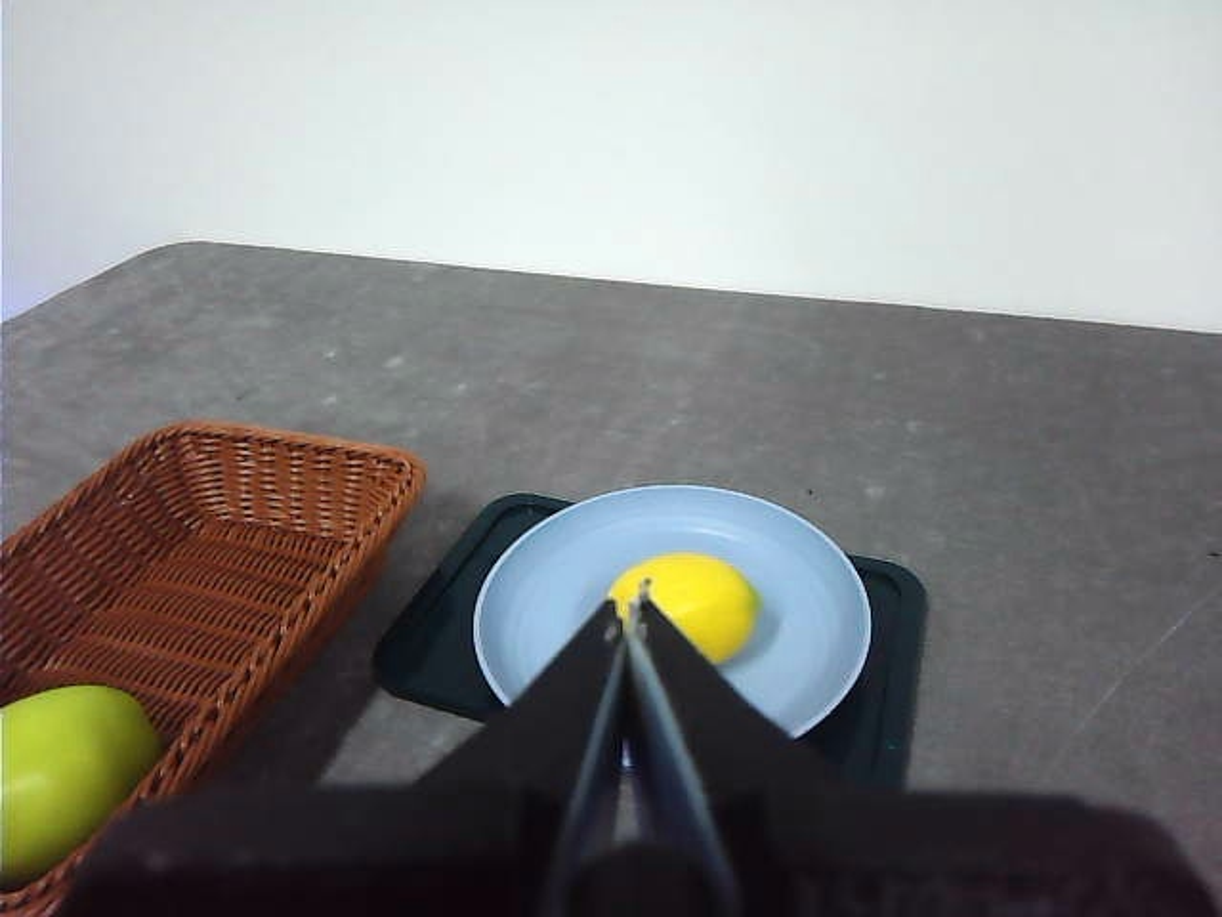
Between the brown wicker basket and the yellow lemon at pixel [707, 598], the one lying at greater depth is the brown wicker basket.
